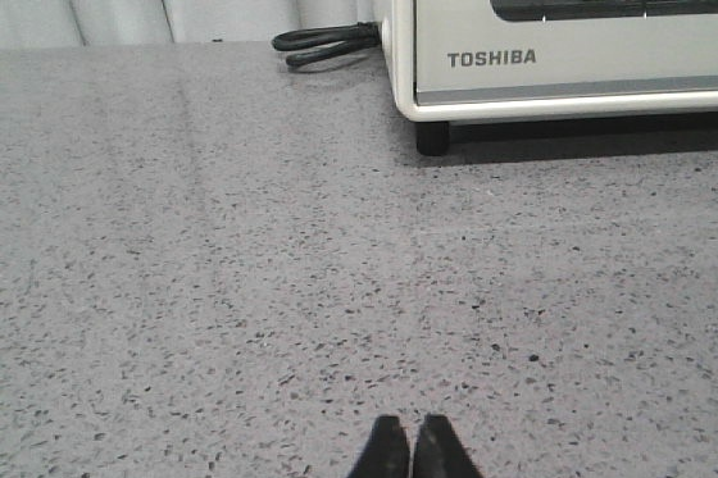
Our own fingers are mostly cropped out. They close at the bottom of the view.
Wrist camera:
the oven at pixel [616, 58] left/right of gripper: right
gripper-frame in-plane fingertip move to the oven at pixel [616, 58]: 9.4 cm to the right / 6.6 cm up
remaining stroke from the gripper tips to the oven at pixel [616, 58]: 20.0 cm
